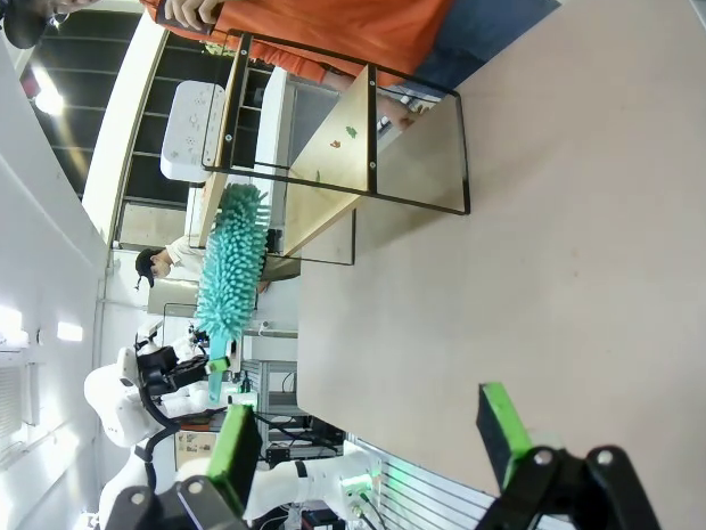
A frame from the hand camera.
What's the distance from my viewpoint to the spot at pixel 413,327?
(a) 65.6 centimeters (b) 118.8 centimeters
(a)
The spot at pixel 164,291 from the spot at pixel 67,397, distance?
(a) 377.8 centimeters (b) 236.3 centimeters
(b)
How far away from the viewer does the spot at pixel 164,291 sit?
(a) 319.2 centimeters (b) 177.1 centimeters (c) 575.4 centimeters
(c)
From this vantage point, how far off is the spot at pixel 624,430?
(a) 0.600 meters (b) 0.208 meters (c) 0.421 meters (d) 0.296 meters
(d)
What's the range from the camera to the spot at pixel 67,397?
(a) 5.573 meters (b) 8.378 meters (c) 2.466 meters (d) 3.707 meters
(d)
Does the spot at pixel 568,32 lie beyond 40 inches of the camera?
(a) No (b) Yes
(a)
